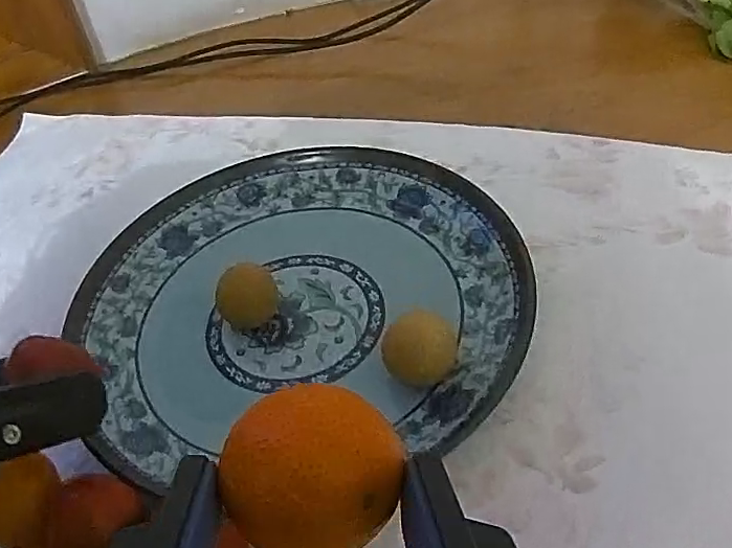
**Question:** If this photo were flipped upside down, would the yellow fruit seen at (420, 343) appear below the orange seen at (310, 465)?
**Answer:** yes

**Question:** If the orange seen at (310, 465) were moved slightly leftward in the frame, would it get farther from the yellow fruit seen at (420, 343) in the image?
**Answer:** yes

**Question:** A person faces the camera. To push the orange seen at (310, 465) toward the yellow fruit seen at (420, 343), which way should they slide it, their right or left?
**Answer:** left

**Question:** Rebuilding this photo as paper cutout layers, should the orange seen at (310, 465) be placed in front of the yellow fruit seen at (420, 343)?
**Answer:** yes

